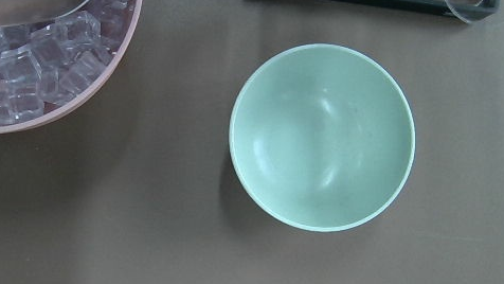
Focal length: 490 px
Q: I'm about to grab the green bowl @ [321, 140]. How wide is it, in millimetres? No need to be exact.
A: Best guess: 133 millimeters.
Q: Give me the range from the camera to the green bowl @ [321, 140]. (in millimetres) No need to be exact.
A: Roughly 397 millimeters.
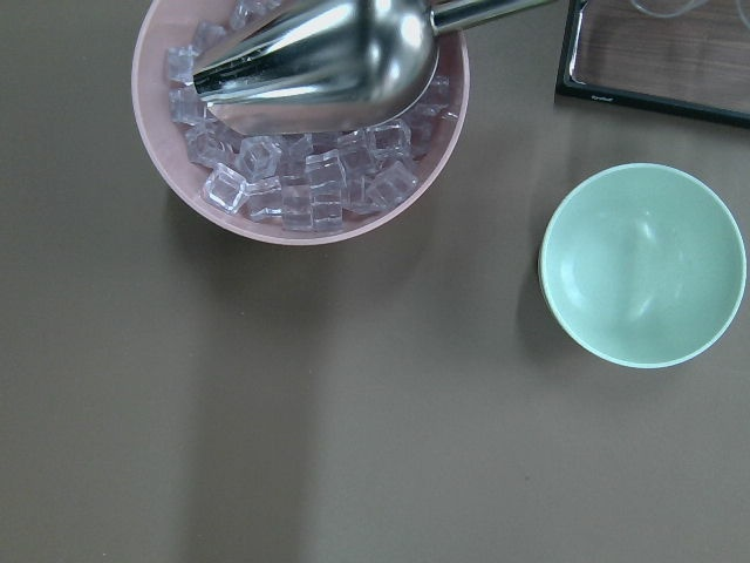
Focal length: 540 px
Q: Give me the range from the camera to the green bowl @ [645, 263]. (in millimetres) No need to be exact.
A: Roughly 400 millimeters.
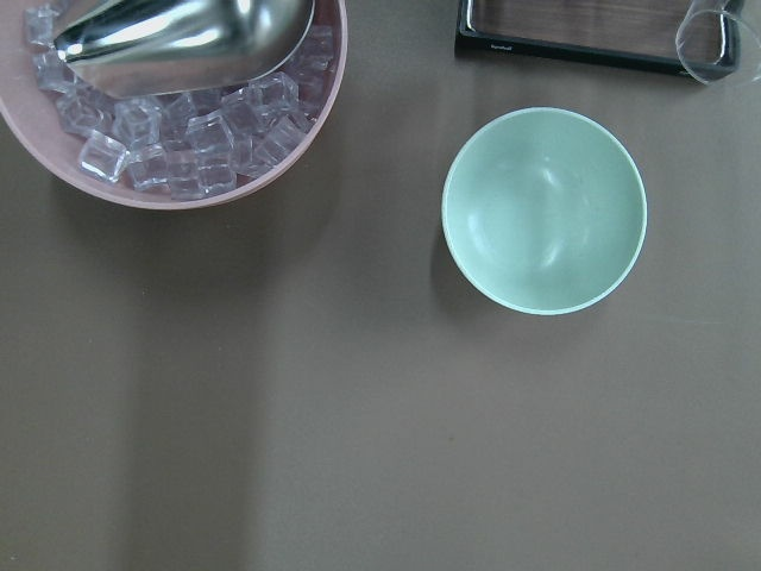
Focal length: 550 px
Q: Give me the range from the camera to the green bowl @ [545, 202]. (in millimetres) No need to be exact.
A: Roughly 402 millimeters.
